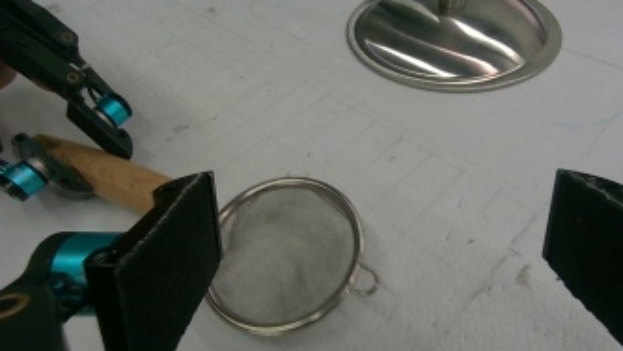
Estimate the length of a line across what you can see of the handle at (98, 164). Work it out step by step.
Real size ≈ 1.6 cm
Endpoints: (91, 185), (103, 154)
Size in the image = sqrt((103 - 91)^2 + (185 - 154)^2) = 33 px
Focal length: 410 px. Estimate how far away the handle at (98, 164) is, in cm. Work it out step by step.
Depth = focal length * real size / size in the image = 410 * 1.6 / 33 = 19.9 cm
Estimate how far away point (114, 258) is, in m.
0.062
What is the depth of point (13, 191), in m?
0.184
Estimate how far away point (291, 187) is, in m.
0.204
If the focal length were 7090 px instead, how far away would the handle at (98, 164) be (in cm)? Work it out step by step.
Depth = focal length * real size / size in the image = 7090 * 1.6 / 33 = 343.8 cm
